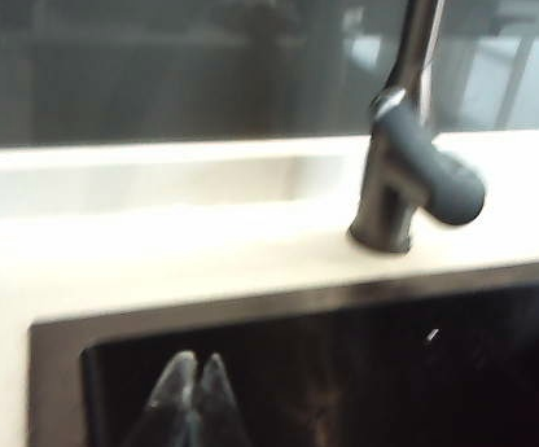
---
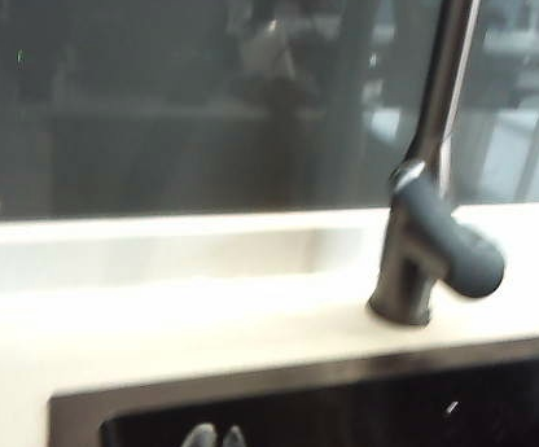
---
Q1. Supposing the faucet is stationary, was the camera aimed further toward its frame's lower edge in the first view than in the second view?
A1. yes

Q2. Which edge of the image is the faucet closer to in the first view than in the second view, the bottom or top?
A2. top

